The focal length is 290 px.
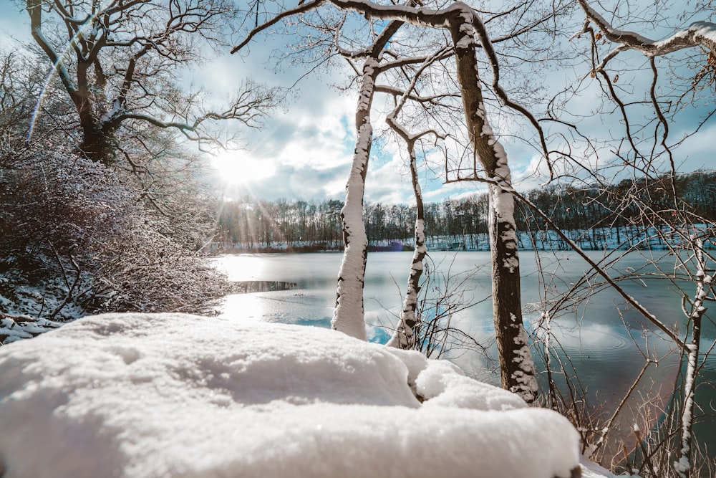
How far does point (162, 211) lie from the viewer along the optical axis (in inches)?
422

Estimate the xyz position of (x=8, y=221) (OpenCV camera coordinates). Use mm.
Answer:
(-6760, -347, 5574)

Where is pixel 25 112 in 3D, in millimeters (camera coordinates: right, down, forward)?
(-9122, -3476, 7895)

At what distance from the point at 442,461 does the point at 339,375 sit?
0.37m

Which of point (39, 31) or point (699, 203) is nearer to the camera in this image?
point (699, 203)

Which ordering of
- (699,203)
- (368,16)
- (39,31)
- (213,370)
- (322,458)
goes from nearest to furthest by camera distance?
(322,458) < (213,370) < (699,203) < (368,16) < (39,31)

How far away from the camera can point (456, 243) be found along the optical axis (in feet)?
148

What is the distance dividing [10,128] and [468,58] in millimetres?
9986

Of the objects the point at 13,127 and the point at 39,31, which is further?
the point at 39,31

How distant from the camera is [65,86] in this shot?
31.1ft

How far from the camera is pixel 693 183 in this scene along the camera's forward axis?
218 centimetres

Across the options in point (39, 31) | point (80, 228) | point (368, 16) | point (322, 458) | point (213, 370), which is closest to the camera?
point (322, 458)

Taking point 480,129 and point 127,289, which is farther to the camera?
point 127,289

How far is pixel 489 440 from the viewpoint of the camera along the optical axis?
0.51 metres

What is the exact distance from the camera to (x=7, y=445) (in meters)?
0.47

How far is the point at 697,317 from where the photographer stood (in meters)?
2.29

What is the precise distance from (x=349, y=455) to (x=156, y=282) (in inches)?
363

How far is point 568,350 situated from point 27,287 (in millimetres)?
14258

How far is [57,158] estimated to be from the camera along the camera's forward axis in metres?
6.59

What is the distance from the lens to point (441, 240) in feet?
177

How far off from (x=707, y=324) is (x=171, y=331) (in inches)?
647

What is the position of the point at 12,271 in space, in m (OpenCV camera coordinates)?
(-7.48, 0.71, 6.23)

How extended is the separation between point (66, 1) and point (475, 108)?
14.9m
